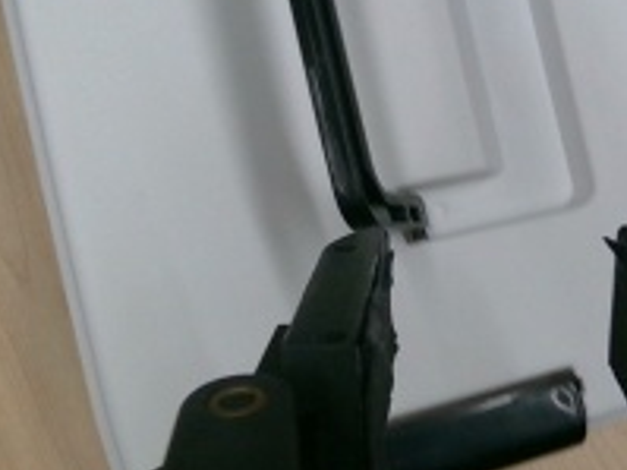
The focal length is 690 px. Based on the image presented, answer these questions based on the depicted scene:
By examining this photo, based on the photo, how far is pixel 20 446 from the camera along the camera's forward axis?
1.036 feet

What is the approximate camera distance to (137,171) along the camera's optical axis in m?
0.192

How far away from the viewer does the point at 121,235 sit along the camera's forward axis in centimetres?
19.1

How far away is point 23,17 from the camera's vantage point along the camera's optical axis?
19.3 centimetres

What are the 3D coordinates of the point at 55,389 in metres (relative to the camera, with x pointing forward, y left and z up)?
(0.318, 0.107, -0.066)

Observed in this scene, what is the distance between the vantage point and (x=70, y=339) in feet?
1.049

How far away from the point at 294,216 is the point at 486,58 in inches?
2.85

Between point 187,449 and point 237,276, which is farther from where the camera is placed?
point 237,276

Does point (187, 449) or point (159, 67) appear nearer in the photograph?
point (187, 449)

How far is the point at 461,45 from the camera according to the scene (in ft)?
0.642

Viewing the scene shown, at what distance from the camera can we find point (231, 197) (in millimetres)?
193

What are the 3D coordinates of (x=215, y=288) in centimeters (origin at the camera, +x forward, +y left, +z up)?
(19.1, 2.5, -1.4)

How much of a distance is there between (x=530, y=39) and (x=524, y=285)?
0.240 ft

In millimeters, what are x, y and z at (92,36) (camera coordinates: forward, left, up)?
(194, 56, 52)

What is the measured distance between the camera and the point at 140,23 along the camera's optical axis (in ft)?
0.639

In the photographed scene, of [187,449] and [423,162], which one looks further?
[423,162]

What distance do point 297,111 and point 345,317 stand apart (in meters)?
0.125

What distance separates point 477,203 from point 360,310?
121 millimetres

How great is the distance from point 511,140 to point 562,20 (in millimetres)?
39

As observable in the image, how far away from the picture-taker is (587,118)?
192 mm

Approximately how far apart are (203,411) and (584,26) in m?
0.172
